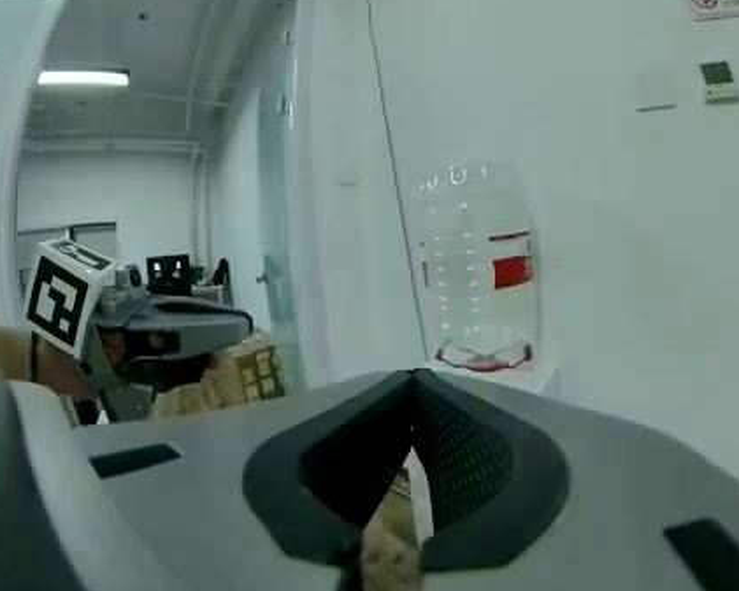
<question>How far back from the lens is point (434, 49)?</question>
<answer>Its depth is about 604 millimeters.</answer>
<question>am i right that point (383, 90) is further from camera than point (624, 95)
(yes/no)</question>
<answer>yes</answer>
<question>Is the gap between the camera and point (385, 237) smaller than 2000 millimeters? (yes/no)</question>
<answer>yes</answer>
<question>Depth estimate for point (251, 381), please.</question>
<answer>Roughly 1980 millimeters.</answer>
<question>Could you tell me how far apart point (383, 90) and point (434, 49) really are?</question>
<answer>My estimate is 253 millimeters.</answer>
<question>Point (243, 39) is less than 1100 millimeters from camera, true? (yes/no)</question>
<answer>no</answer>
